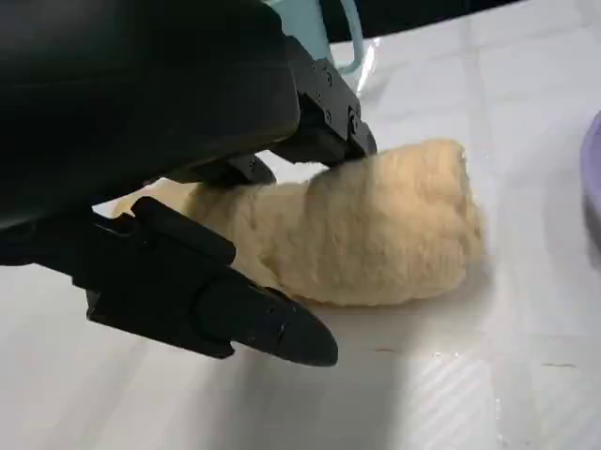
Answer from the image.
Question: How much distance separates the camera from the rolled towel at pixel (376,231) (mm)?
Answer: 136 mm

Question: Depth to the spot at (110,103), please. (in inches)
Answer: 2.2 in

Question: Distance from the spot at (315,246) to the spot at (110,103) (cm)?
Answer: 9.7 cm

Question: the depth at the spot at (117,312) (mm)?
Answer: 77 mm

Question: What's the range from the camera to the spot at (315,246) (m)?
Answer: 0.143 m

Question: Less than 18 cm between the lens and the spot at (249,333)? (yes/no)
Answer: yes

